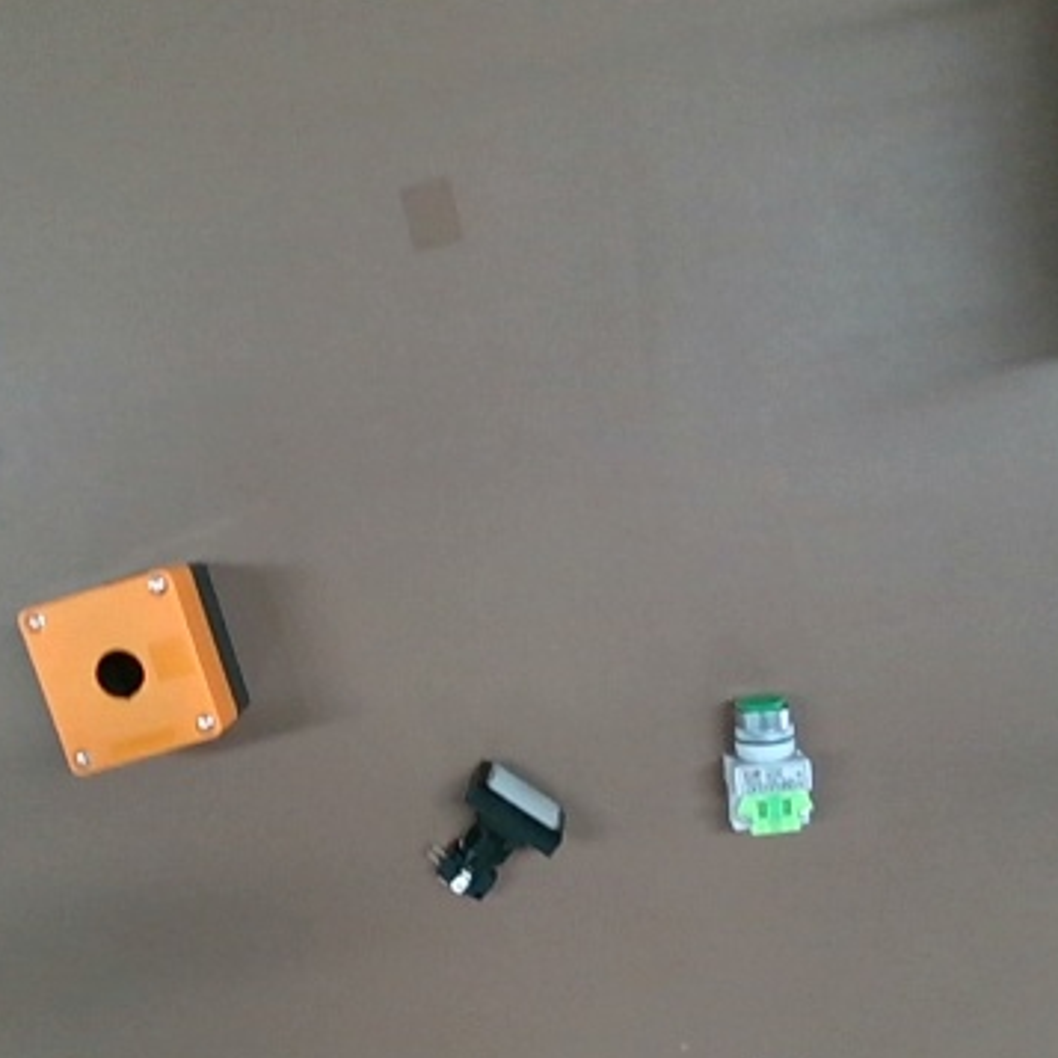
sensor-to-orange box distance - 50.1 cm
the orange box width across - 8.5 cm
